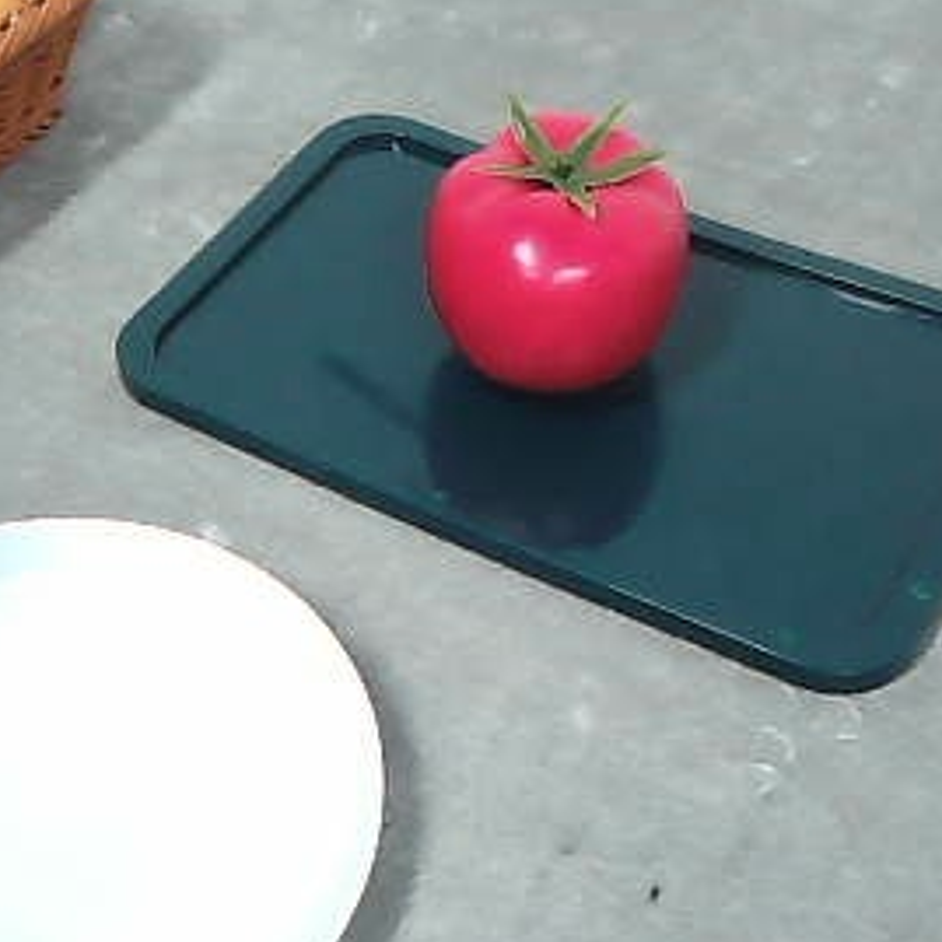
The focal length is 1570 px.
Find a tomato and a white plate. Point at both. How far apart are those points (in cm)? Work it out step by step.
Tomato: at (562, 225), depth ~ 44.3 cm
White plate: at (15, 824), depth ~ 40.8 cm
Offset in the image plane ~ 22.1 cm
Depth offset = 44.3 - 40.8 = 3.5 cm
Straight-line distance = sqrt(offset in the image plane**2 + depth offset**2) = sqrt(22.1**2 + 3.5**2) = 22.4 cm
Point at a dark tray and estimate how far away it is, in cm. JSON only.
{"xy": [786, 488], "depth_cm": 46.5}
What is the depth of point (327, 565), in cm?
46.2
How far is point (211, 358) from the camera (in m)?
0.513
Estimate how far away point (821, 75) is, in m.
0.593
